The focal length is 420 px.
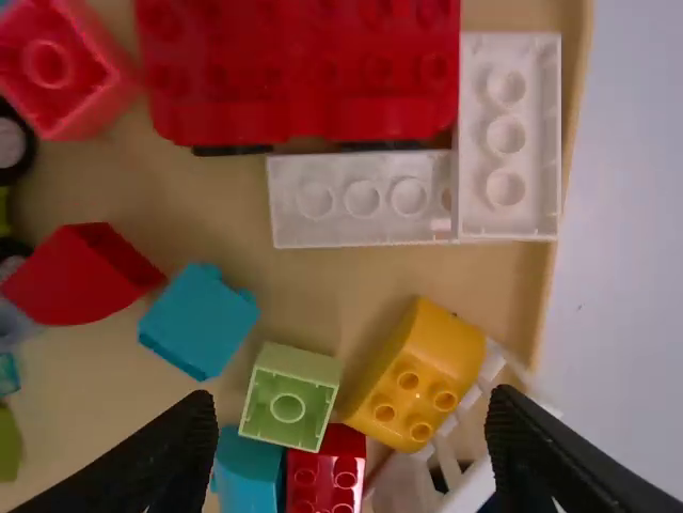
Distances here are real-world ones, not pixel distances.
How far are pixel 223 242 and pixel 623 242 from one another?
157mm

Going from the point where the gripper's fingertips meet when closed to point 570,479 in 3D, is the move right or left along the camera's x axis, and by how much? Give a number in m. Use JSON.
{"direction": "right", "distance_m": 0.032}

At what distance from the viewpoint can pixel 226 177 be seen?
0.155 metres

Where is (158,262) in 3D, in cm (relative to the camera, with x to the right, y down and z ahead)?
(-7.7, 0.1, 16.6)

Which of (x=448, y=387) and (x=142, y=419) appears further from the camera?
(x=142, y=419)

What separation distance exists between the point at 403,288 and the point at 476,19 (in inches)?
3.83

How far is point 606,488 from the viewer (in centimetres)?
5.4

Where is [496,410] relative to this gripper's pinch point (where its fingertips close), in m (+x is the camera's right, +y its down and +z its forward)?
(0.031, -0.002, -0.006)

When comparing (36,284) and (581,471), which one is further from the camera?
(36,284)

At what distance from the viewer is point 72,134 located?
0.448ft

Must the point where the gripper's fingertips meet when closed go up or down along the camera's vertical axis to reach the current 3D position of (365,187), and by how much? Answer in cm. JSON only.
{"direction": "up", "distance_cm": 5.9}

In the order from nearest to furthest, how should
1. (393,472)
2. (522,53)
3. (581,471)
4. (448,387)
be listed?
(581,471), (522,53), (448,387), (393,472)

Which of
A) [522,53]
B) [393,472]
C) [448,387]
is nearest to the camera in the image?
[522,53]

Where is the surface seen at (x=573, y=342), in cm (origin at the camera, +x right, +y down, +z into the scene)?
(9.5, 3.5, 17.6)

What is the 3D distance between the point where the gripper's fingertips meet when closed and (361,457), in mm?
86

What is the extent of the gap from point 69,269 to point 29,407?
0.340 feet

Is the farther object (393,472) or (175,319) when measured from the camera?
(393,472)

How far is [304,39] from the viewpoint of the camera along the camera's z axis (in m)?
0.119

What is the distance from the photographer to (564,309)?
17.2 cm

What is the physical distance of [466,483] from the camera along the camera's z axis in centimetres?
14.6

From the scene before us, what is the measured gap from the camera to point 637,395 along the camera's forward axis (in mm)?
183

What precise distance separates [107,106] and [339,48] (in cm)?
7.8

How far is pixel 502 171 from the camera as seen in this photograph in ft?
0.420

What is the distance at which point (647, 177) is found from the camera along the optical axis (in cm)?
15.5

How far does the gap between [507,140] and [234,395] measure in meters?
0.151

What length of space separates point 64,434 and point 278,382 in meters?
0.120

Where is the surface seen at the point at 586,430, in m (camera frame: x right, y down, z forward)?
(0.108, 0.078, 0.189)
